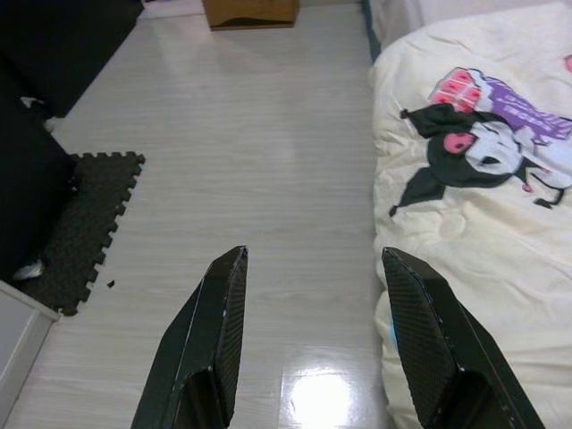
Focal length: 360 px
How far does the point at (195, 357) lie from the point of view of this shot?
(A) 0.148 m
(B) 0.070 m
(B) 0.070 m
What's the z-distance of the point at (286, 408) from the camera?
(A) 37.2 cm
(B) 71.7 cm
(B) 71.7 cm
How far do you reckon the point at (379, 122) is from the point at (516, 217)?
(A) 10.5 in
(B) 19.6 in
(A) 10.5 in
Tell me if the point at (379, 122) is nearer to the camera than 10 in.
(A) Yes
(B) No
(B) No
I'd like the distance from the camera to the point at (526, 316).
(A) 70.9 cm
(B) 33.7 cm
(B) 33.7 cm
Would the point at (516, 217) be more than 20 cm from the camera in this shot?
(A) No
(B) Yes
(B) Yes
